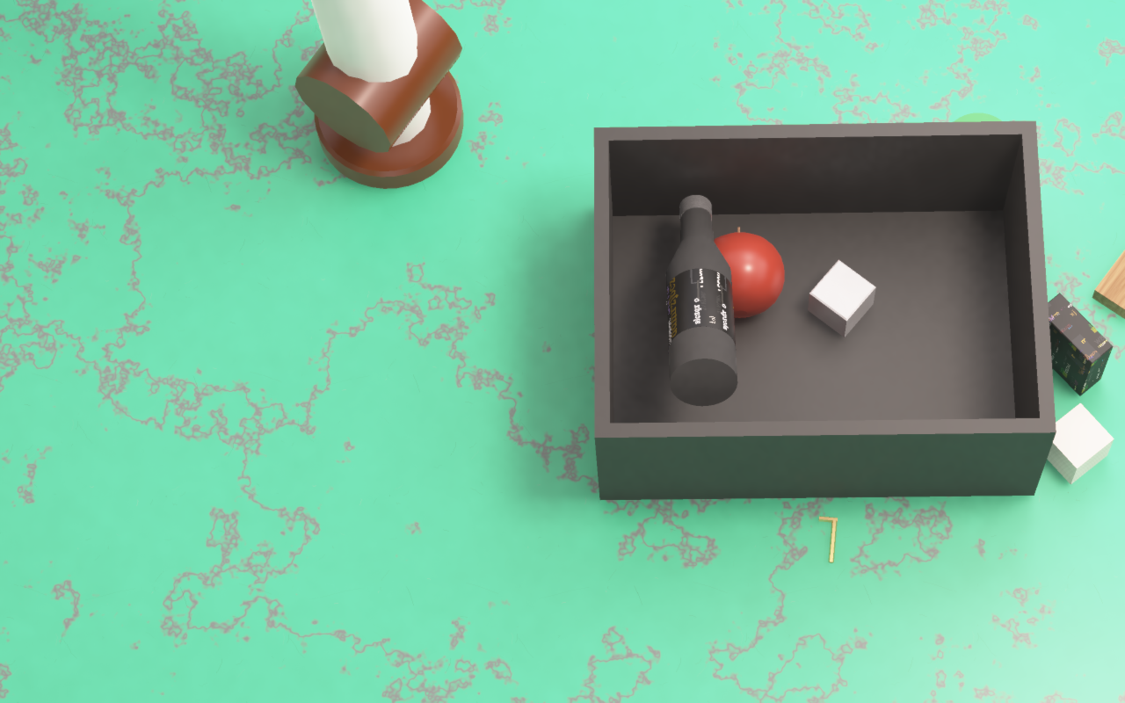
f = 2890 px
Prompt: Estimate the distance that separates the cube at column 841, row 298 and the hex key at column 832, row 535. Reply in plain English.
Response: Around 0.22 metres, point to point.

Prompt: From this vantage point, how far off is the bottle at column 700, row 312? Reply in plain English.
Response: The depth is 2.57 metres.

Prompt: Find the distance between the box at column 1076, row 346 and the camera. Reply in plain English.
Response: Close to 2.62 metres.

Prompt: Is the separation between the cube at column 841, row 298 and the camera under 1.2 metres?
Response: Nope.

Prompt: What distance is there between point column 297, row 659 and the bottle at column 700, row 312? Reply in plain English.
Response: 0.49 metres or so.

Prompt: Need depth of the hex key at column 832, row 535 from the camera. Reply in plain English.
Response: It's about 2.65 metres away.

